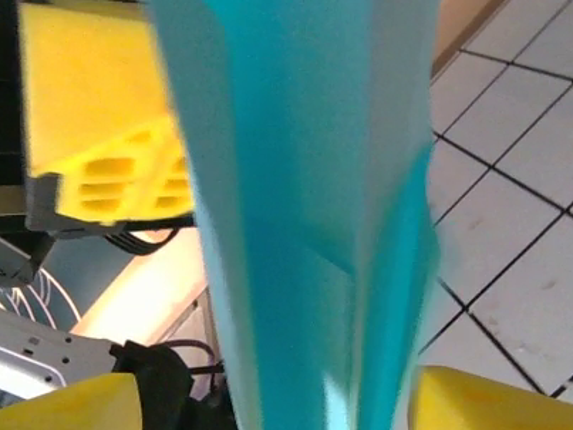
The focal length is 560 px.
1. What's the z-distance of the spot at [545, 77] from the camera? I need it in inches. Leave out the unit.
20.4
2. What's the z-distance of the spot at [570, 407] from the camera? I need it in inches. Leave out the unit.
3.0
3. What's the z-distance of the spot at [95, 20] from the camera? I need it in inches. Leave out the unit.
4.0
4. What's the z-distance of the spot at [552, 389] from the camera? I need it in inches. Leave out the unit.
13.5
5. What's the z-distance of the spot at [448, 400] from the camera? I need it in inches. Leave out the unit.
3.0
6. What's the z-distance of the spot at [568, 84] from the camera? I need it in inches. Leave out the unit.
19.3
